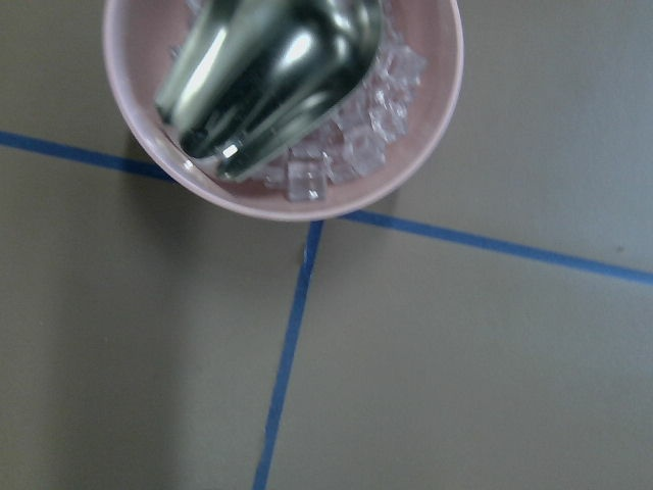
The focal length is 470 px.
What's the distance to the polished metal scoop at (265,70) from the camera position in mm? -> roughly 280 millimeters
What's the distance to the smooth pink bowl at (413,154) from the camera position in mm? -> roughly 283 millimeters
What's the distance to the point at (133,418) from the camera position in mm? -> roughly 348 millimeters
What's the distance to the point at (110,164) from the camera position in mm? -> roughly 340 millimeters
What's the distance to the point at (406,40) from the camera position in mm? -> roughly 316 millimeters
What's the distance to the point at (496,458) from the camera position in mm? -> roughly 389 millimeters
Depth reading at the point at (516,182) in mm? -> roughly 385 millimeters
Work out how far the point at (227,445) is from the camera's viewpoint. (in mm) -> roughly 358 millimeters
